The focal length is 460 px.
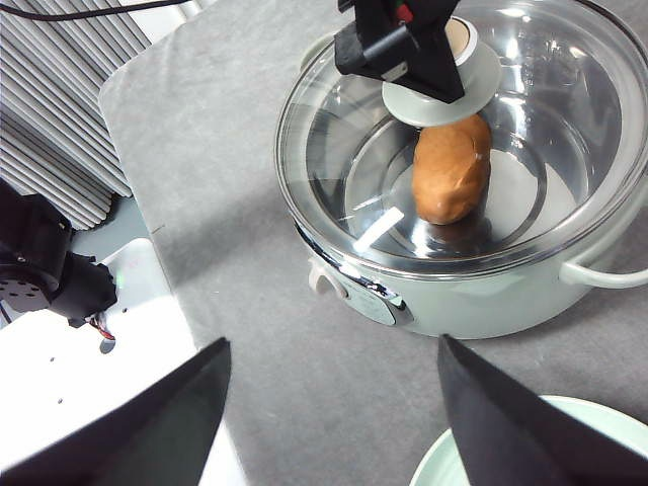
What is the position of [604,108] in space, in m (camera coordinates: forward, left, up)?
(0.295, -0.175, 0.085)

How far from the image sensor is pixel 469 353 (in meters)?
0.114

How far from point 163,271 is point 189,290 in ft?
0.151

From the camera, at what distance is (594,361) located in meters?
0.333

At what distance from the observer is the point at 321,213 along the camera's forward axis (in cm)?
31.5

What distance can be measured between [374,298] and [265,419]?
0.166 meters

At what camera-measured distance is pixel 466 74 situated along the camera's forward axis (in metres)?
0.254

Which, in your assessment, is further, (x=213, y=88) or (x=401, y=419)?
(x=213, y=88)

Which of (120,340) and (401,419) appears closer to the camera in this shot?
(401,419)

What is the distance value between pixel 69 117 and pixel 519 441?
150.4 centimetres

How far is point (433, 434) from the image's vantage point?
34.4 centimetres

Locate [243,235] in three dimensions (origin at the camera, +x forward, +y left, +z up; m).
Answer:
(0.483, 0.094, 0.007)

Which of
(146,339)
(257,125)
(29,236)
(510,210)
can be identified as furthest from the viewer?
(257,125)

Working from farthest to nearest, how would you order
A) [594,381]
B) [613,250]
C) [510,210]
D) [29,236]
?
[29,236]
[510,210]
[594,381]
[613,250]

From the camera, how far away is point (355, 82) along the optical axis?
379mm

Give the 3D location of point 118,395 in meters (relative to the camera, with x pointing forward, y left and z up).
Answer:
(0.442, 0.205, -0.148)

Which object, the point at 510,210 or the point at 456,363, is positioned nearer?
the point at 456,363

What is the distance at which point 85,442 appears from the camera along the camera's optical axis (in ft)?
0.244

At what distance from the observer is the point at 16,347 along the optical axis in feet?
1.673

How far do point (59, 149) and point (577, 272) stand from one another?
150.4 centimetres

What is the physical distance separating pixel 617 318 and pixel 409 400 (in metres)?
0.166

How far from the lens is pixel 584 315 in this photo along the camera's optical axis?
13.74 inches

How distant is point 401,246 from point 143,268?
29.4cm
